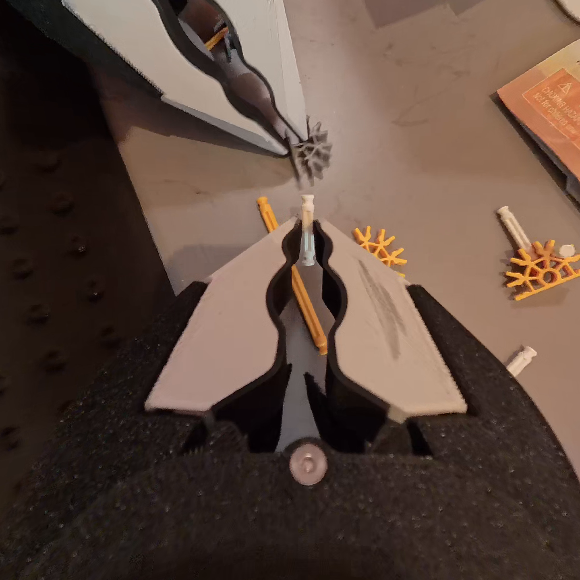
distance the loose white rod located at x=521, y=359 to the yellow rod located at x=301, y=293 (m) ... 0.117
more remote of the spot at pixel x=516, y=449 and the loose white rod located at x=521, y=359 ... loose white rod located at x=521, y=359
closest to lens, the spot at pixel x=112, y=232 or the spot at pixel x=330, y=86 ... spot at pixel x=112, y=232
